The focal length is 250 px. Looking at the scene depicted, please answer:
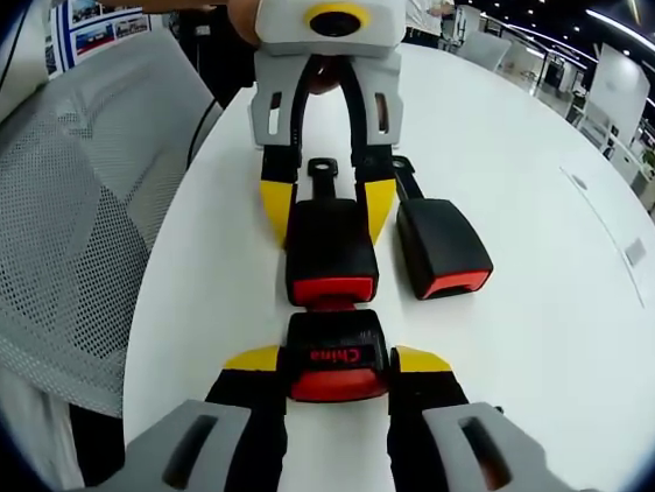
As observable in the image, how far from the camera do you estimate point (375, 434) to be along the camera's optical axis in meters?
0.101

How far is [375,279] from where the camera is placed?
132mm

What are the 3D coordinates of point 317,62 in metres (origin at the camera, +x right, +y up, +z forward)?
(-0.006, 0.114, 0.124)

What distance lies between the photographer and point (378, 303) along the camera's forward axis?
15.0 centimetres

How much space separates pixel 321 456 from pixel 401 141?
0.313 metres

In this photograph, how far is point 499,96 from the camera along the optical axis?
501 mm

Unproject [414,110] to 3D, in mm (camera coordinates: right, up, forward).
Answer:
(143, 224, 347)

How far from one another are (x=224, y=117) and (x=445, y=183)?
0.322 metres

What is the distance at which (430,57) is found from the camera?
0.779m

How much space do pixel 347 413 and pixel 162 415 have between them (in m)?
0.110

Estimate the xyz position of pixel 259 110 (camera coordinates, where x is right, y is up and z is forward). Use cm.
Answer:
(-4.1, 8.2, 12.9)

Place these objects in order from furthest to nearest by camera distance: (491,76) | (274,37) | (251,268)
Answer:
(491,76) > (251,268) > (274,37)

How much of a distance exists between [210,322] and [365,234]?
0.366 feet

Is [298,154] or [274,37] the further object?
[298,154]

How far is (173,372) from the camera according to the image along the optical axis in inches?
4.50

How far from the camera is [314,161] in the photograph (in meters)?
0.227

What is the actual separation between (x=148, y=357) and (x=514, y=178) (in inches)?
16.66

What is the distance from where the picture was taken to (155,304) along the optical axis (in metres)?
0.141

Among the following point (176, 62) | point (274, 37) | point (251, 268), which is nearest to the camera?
point (274, 37)

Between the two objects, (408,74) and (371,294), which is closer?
(371,294)

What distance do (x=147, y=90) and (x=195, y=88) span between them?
0.096m

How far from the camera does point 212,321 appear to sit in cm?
13.8

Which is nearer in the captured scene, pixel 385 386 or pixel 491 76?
pixel 385 386
